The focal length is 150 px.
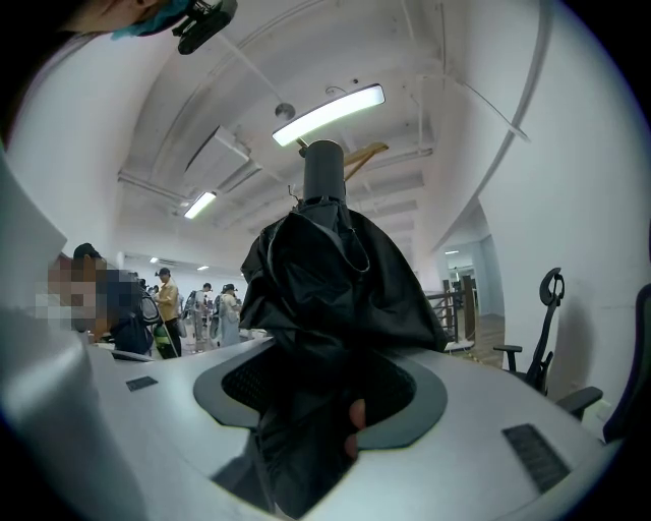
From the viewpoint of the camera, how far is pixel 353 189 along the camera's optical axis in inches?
129.21

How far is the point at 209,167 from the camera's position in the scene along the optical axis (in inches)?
57.51

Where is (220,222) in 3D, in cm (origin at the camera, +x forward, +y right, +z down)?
(366.2, -284.9, -102.5)

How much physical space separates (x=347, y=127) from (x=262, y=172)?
1560 mm

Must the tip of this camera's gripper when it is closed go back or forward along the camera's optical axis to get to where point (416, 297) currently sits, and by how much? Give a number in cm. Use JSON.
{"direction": "back", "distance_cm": 2.1}

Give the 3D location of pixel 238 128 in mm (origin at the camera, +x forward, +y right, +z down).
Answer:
(1439, -1092, -1665)

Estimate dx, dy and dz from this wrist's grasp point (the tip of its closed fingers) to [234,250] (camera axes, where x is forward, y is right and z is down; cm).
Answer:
(389.4, -255.8, -31.0)

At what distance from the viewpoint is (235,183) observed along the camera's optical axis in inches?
73.42

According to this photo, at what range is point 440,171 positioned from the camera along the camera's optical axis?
2.03m

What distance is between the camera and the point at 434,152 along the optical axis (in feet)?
6.45

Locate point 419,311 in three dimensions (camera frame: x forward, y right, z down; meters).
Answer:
(0.083, 0.058, 0.032)

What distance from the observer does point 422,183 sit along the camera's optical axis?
2952 millimetres

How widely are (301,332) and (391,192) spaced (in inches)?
152.75

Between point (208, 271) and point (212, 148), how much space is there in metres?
3.62

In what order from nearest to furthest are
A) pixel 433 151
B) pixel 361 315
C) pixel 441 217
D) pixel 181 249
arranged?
pixel 361 315 < pixel 433 151 < pixel 441 217 < pixel 181 249

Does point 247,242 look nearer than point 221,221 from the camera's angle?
No

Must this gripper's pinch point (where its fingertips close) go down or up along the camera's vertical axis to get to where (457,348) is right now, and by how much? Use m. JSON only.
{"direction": "down", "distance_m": 1.396}

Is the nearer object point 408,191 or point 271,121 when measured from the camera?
point 271,121

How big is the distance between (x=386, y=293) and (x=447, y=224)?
3.27 meters

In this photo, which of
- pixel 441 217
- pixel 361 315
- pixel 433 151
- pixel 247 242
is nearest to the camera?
pixel 361 315

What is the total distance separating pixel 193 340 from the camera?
2986 millimetres

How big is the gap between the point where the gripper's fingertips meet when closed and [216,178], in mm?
2433

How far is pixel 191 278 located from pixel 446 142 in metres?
6.19

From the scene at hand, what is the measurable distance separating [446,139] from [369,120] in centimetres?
111.9

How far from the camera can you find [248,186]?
8.679ft

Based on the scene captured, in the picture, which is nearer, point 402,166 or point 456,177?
point 456,177

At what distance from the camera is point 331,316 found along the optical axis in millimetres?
86
